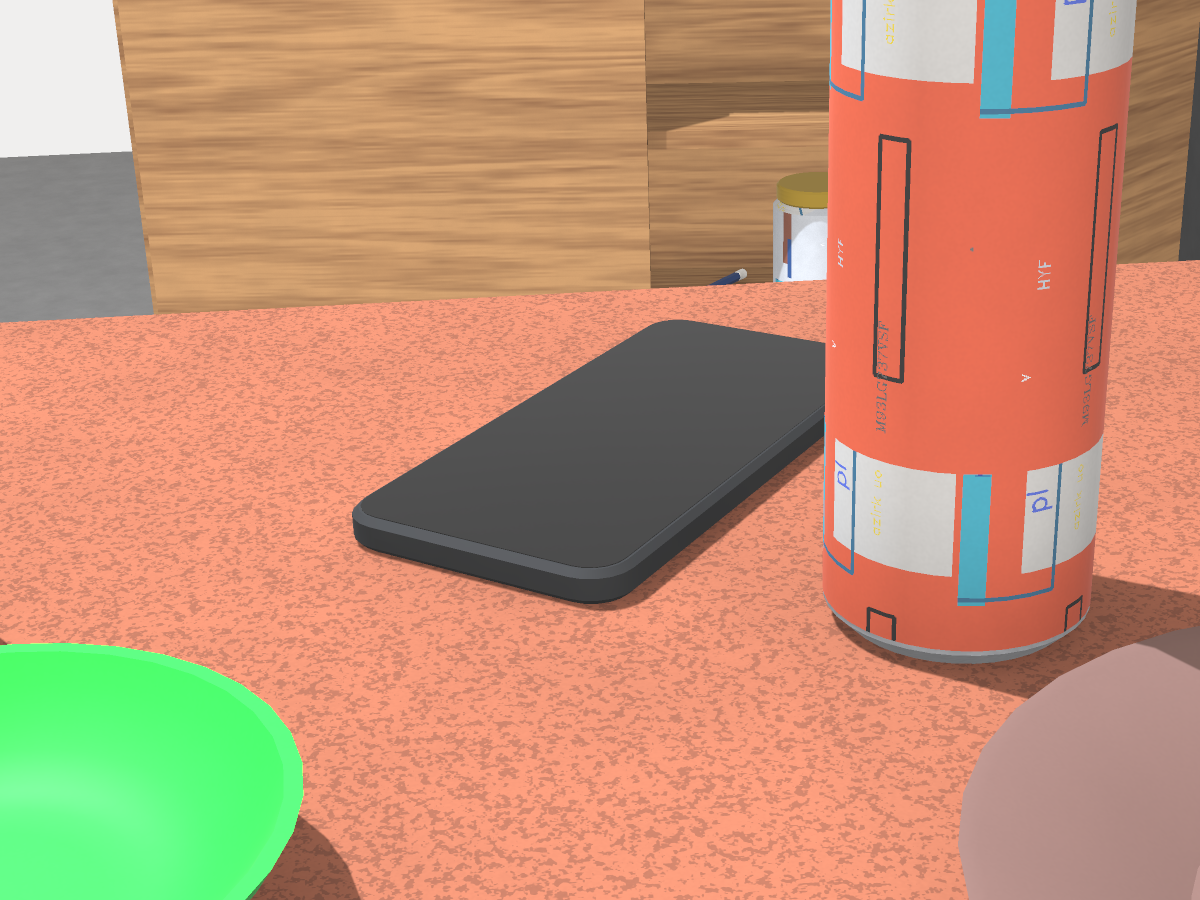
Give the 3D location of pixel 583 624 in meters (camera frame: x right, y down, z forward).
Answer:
(-0.003, 0.035, 0.385)

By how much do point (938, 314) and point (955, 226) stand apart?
1.6cm

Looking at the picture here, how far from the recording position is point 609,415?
1.528 feet

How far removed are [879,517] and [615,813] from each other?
0.077 metres

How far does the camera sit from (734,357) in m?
0.500

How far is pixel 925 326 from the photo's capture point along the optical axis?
33.7 centimetres

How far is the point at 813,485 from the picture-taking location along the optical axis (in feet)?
1.456

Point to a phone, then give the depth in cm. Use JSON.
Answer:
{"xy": [609, 463], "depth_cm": 43.9}

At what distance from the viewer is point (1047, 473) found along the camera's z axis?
1.143ft

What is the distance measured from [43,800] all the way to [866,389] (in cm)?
16.2

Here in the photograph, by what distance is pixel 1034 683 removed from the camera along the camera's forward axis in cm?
35.8

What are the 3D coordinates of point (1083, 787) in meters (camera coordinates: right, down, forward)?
(0.077, 0.054, 0.304)

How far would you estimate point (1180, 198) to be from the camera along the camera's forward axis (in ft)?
5.251

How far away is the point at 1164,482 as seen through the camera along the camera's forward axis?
1.440 ft

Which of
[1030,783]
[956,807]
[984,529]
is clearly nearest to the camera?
[1030,783]

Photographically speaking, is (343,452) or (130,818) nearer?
(130,818)

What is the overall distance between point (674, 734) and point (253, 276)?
4.529ft

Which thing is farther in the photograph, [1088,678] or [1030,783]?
[1088,678]
